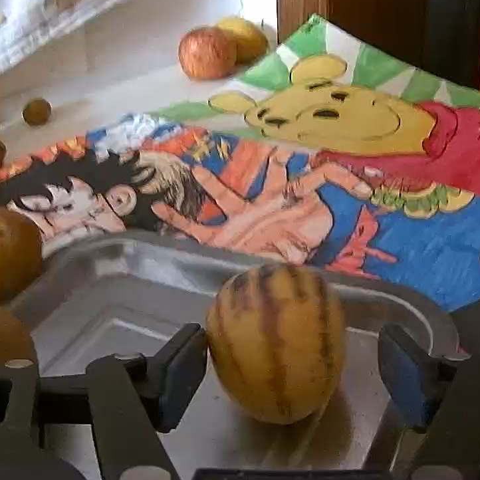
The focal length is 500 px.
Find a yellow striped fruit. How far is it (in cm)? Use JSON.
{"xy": [277, 343], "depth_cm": 11.8}
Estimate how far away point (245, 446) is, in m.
0.158
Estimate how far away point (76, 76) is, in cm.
49.0
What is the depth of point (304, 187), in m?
0.282
